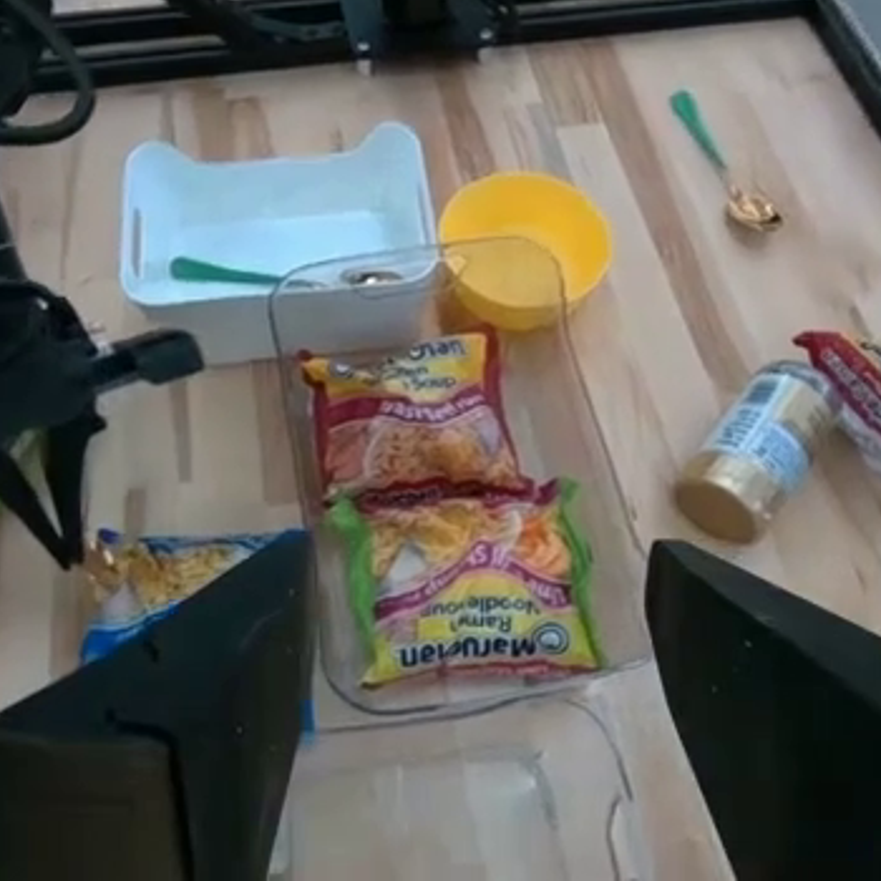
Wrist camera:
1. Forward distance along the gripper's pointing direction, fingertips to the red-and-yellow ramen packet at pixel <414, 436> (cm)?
Estimated 34.5 centimeters.
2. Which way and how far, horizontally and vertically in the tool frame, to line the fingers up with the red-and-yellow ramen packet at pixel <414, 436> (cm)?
Shift 1.0 centimeters to the left and 11.3 centimeters down.
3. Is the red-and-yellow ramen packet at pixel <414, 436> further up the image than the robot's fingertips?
Yes.
